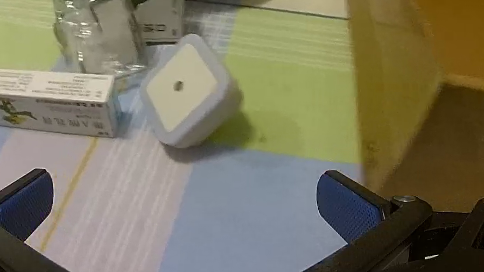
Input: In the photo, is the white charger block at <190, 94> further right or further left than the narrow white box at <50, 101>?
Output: right
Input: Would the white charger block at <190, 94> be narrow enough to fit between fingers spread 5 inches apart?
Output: yep
